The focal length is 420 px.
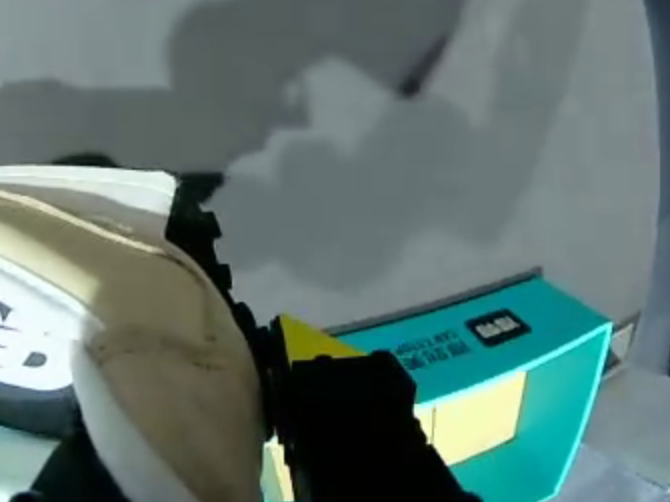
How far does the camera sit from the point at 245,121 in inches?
14.37

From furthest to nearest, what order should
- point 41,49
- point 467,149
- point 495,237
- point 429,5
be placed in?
point 495,237 > point 467,149 > point 429,5 > point 41,49

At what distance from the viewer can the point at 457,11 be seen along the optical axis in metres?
0.372

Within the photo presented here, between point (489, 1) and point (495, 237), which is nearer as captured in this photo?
point (489, 1)

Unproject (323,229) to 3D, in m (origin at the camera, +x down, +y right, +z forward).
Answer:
(-0.021, -0.012, 0.414)

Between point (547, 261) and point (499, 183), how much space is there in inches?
5.37

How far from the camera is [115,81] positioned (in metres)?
0.326

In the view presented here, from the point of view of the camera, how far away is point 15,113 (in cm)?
31.1

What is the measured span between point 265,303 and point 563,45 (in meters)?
0.450

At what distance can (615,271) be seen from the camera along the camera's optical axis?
537mm

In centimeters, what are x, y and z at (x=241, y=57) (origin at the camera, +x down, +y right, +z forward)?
(-17.3, -8.2, 34.5)

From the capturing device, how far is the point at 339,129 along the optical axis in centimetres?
38.5

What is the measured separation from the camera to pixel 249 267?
41.1 centimetres

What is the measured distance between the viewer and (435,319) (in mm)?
451

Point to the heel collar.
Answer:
[139, 407]

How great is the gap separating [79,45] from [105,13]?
0.040 meters

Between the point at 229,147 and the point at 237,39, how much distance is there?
0.101 m

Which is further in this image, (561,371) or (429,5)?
(561,371)
